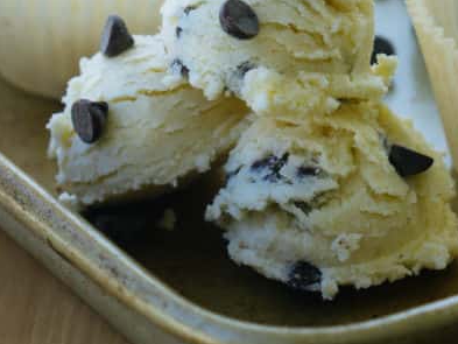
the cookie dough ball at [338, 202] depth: 51 cm
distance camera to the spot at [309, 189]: 51 cm
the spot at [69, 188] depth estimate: 53 cm
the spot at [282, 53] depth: 50 cm
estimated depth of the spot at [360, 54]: 51 cm
